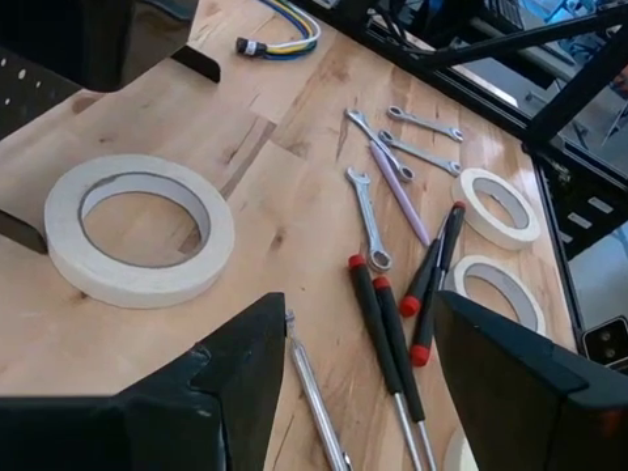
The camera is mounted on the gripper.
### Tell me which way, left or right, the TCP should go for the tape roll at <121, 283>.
Left.

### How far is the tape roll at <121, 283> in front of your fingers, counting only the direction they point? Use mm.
About 119 mm.

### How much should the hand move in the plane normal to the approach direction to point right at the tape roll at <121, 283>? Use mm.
Left: 123 mm / down: 49 mm.

